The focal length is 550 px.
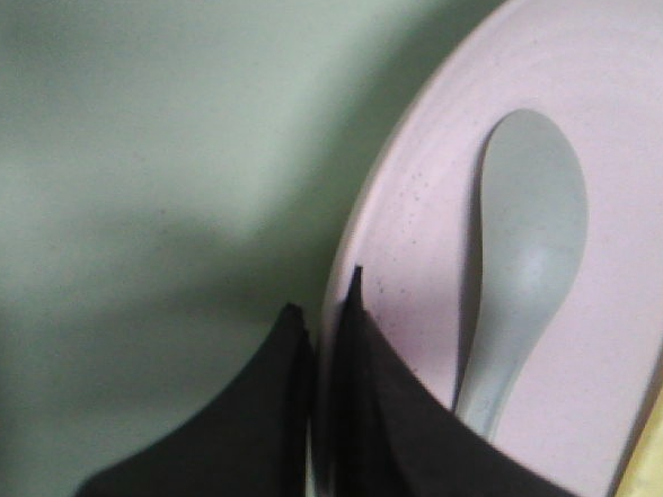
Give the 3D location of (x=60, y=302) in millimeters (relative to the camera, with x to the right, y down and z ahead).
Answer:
(-56, 11, 116)

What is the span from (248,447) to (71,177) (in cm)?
7.6

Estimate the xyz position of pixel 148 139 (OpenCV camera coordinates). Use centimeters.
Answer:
(-4.1, -2.4, 12.2)

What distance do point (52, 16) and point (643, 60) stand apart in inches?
6.85

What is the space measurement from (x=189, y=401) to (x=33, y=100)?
0.073 m

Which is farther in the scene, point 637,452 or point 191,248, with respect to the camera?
point 637,452

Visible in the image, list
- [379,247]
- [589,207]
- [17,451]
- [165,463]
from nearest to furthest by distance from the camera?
[165,463]
[17,451]
[379,247]
[589,207]

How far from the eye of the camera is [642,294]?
20.3 centimetres

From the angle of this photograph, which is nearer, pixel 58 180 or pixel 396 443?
pixel 396 443

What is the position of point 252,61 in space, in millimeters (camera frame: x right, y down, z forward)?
(-19, -46, 133)

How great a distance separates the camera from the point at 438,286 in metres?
0.160

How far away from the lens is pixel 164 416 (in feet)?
0.418

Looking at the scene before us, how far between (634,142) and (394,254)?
0.102m

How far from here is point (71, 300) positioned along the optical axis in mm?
117

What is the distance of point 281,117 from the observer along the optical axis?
0.137 m

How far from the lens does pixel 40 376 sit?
115 mm

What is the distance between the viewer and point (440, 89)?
136 millimetres

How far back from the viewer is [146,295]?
0.407ft

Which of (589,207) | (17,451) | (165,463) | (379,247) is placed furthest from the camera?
(589,207)

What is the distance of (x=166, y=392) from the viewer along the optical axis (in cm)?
12.7

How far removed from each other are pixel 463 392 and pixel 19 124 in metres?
0.135

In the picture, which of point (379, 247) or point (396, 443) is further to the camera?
point (379, 247)

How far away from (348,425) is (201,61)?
8.6 cm
